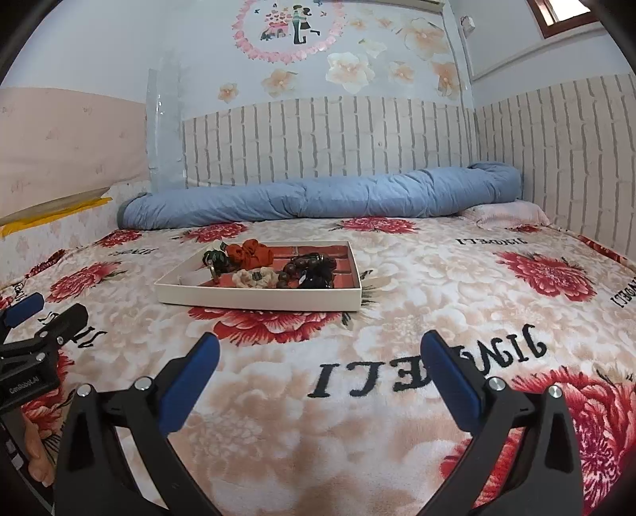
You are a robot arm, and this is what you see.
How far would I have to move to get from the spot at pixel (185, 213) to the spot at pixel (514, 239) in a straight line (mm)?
Approximately 1267mm
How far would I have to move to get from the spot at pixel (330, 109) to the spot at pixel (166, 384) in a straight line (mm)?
Approximately 1427mm
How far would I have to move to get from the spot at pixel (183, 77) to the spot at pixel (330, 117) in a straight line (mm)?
Approximately 1043mm
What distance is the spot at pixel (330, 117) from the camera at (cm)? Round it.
Approximately 120cm
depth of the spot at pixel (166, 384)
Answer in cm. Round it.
Approximately 6cm
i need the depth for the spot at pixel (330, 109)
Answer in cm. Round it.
Approximately 118cm
